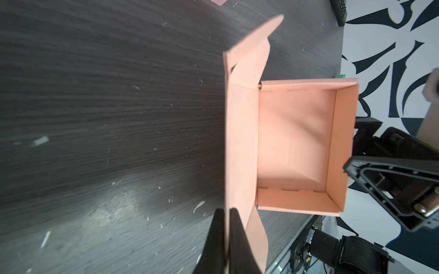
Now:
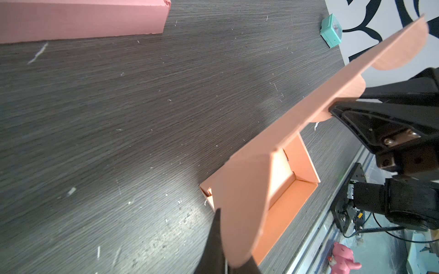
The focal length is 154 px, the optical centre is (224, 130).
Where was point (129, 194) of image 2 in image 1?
[118, 173]
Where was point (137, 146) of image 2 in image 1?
[149, 117]
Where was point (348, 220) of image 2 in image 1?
[301, 263]
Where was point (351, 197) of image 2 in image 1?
[309, 242]
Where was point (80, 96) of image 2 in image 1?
[104, 21]
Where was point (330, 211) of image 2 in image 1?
[289, 250]
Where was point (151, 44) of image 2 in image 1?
[204, 11]
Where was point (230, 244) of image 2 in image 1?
moved
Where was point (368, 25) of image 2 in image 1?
[364, 98]
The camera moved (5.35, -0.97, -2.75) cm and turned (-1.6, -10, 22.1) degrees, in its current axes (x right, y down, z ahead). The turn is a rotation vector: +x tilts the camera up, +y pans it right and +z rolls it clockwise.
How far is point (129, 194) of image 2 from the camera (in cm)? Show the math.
In image 1: (118, 173)
Lens distortion: small
Corrected for the turn = (118, 173) rotated by (1.6, 10, -22.1) degrees = (174, 193)
Shift in x = 174 - 129 = 45 px
Pixels from centre = 174 - 224 = -50 px
Depth = (focal length * move right - pixels from centre * move ahead) / shift = (154 * 5.35 - (-50) * (-2.75)) / 45 = (823.9 - 137.5) / 45 = 686.4 / 45 = 15.3 cm
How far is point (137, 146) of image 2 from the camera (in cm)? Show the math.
In image 1: (149, 117)
Lens distortion: small
Corrected for the turn = (149, 117) rotated by (1.6, 10, -22.1) degrees = (179, 136)
Shift in x = 179 - 137 = 42 px
Pixels from centre = 179 - 224 = -45 px
Depth = (focal length * move right - pixels from centre * move ahead) / shift = (154 * 5.35 - (-45) * (-2.75)) / 42 = (823.9 - 123.75) / 42 = 700.15 / 42 = 16.7 cm
